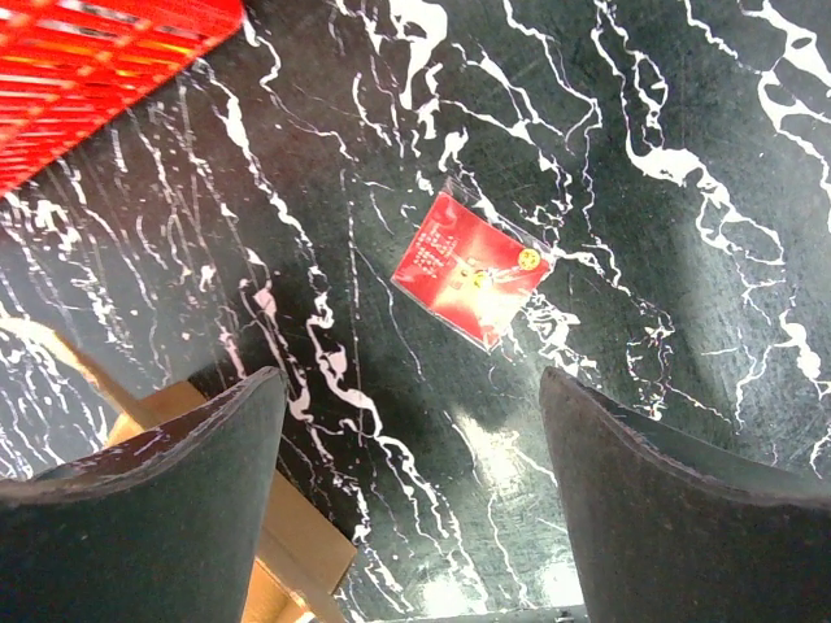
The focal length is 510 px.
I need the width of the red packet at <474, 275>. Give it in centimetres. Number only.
6.9
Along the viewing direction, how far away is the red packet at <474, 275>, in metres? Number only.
0.274
